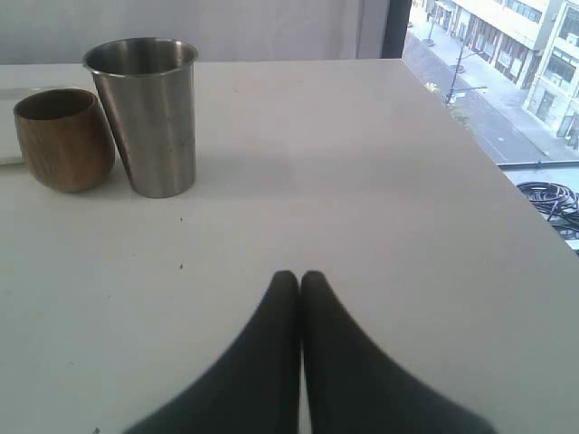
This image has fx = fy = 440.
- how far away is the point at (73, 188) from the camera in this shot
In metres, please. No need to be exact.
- 0.40 metres
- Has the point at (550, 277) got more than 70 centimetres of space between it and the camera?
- no
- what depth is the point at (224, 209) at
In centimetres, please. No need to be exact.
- 41 centimetres
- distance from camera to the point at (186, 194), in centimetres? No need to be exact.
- 43 centimetres
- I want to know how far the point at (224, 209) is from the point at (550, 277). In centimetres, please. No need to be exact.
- 28 centimetres
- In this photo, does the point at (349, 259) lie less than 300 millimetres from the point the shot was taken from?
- no
